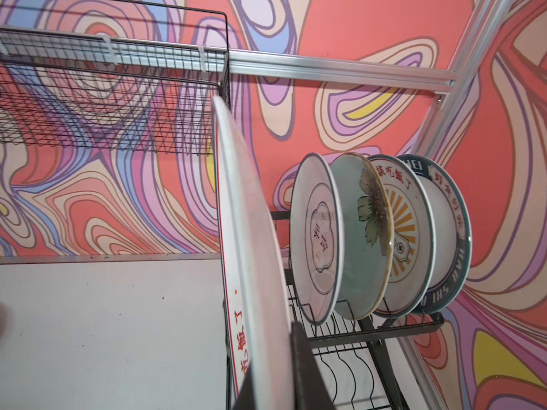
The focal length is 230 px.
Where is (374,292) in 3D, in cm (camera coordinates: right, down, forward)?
(10.7, 8.6, 23.9)

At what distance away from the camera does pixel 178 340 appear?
1.566 feet

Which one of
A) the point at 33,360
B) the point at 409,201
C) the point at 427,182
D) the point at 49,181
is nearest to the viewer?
the point at 409,201

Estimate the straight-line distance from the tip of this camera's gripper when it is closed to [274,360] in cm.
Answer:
3.1

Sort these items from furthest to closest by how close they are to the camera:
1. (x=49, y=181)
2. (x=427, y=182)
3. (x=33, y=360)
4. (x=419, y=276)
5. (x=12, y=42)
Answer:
(x=49, y=181) > (x=33, y=360) > (x=12, y=42) > (x=427, y=182) > (x=419, y=276)

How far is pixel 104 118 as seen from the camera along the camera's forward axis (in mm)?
453

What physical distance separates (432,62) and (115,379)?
2.620 ft

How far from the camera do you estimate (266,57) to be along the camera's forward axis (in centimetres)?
38.1

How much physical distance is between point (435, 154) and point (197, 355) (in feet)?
2.079

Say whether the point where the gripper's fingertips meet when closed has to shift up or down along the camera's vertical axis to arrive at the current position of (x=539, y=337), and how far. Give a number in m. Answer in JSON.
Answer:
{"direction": "down", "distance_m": 0.114}

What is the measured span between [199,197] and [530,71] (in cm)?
62.7

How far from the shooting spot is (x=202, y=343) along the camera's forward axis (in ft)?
1.560

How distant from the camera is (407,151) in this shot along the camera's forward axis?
0.527 metres

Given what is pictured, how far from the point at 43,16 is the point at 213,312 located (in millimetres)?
568

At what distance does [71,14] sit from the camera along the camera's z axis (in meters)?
0.365

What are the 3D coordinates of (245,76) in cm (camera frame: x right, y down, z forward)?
(-5.1, -22.1, 42.5)

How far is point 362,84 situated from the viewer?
44.3 cm

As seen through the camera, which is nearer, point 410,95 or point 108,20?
point 108,20

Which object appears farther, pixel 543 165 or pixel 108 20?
pixel 108 20

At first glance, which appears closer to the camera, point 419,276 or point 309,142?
point 419,276

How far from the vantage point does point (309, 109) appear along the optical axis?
465 mm

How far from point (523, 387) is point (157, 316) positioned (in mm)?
636

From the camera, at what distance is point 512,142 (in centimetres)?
34.1

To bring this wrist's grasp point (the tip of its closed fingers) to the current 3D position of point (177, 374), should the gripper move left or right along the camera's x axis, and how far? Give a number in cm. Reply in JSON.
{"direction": "left", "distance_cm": 18.5}

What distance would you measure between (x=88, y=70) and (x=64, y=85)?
0.080m

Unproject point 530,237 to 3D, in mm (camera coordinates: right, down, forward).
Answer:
(365, 43, 314)

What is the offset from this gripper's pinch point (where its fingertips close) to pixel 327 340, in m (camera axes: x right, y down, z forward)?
(0.053, 0.091, 0.162)
